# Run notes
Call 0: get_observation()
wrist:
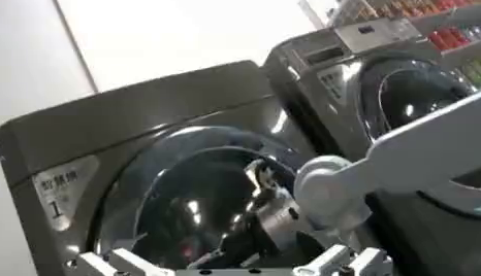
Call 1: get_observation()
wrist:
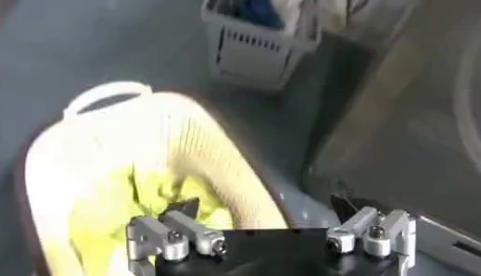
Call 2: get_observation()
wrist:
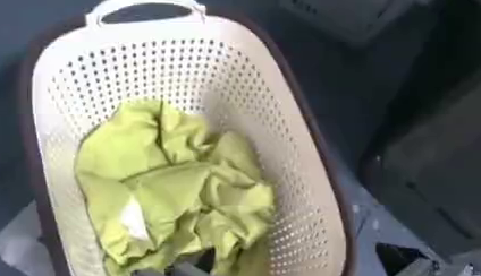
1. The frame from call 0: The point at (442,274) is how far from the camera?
689 mm
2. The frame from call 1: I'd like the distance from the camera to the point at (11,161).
530 mm
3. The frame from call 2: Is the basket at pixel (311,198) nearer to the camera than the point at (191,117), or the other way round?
the basket at pixel (311,198)
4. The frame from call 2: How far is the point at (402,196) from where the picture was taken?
456 mm
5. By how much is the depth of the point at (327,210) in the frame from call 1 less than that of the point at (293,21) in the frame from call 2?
89 mm
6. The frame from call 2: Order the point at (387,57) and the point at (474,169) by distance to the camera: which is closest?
the point at (474,169)
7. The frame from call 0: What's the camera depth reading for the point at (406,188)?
406 mm
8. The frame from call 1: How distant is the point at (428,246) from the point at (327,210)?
165 mm
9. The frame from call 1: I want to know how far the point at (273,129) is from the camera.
657 mm
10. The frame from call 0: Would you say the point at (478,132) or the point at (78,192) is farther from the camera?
the point at (78,192)
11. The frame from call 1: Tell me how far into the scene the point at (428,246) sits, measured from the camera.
482 mm
